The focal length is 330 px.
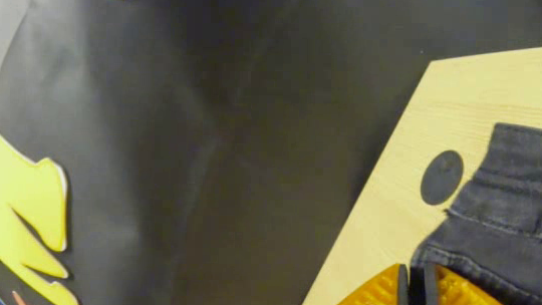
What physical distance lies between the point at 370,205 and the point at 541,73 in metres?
0.251

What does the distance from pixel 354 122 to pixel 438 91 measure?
0.359ft

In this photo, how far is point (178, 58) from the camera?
1.088 ft

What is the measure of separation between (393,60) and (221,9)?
0.736 ft

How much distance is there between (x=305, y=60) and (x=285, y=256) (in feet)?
0.900

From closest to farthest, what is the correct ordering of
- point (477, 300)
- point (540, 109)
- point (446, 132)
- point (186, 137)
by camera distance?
point (477, 300), point (540, 109), point (446, 132), point (186, 137)

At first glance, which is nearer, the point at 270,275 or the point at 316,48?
the point at 316,48

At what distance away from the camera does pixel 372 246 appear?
0.314 m

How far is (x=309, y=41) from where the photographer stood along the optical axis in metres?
0.351

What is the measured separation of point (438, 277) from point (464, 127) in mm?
190

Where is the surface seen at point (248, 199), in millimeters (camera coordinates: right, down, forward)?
(-29, 60, 376)

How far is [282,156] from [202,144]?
0.094 meters

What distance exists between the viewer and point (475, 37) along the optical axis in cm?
33.6

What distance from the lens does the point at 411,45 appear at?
358mm

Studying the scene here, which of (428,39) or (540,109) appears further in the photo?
(428,39)

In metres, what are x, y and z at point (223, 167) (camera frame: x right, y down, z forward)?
(-0.055, 0.018, 0.362)

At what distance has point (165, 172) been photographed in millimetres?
351

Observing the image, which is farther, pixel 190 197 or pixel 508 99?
pixel 190 197

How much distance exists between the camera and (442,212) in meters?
0.228

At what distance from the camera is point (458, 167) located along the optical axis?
230 millimetres

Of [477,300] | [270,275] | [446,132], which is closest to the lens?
[477,300]

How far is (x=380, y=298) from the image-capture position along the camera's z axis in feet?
0.344

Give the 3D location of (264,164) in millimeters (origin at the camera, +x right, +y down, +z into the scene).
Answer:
(-8, 15, 371)
